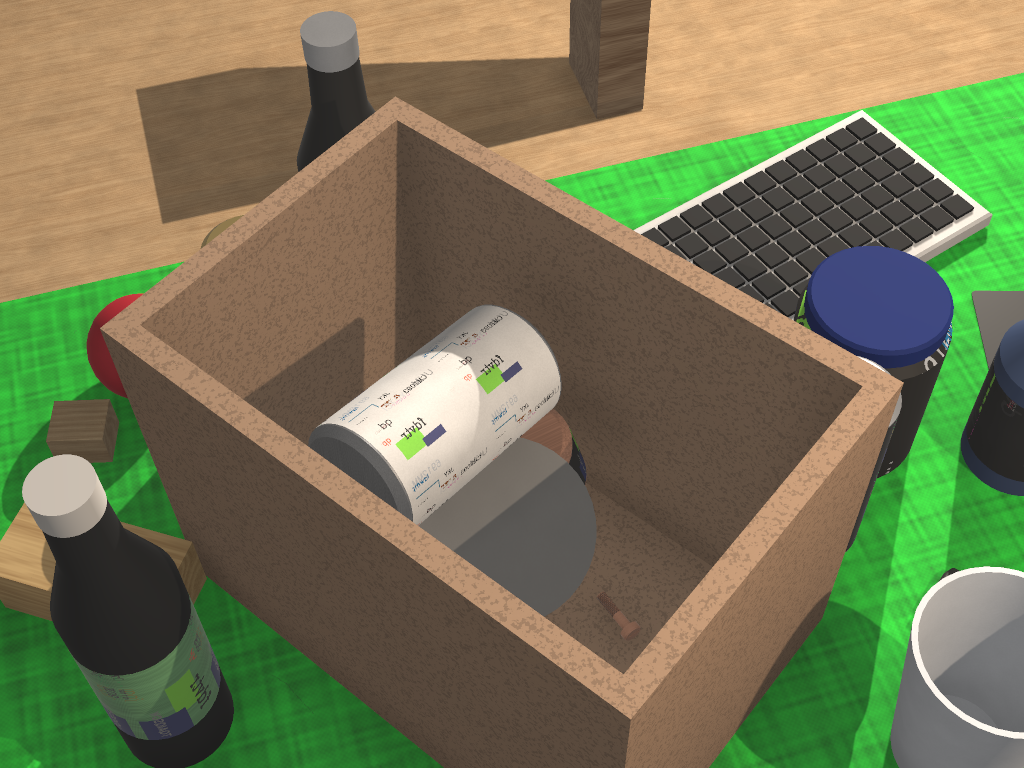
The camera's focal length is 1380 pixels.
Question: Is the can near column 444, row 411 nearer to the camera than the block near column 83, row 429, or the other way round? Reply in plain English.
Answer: The can is nearer.

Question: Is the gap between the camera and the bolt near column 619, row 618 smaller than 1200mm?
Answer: yes

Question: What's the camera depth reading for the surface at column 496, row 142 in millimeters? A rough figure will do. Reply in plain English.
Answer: About 2316mm.

